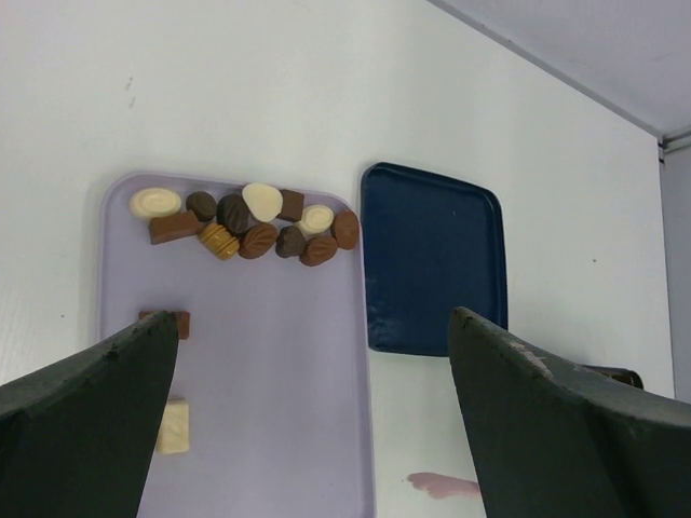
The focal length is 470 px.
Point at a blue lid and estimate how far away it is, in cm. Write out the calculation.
Position in the image: (435, 269)
Edge pixels: (429, 173), (440, 355)
Apparent size = √((440 - 429)² + (355 - 173)²) = 182 px
Physical size ≈ 19.0 cm
Distance = focal length · physical size / apparent size = 470 · 19.0 / 182 = 49.1 cm
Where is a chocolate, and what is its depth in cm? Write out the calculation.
Position in the image: (174, 227)
Edge pixels: (150, 232), (198, 220)
Apparent size = √((198 - 150)² + (232 - 220)²) = 49 px
Physical size ≈ 3.6 cm
Distance = focal length · physical size / apparent size = 470 · 3.6 / 49 = 34.5 cm
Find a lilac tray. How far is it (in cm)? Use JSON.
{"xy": [270, 378], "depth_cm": 37.8}
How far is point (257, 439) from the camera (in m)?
0.365
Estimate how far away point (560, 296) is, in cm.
57.1
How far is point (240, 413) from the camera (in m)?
0.362
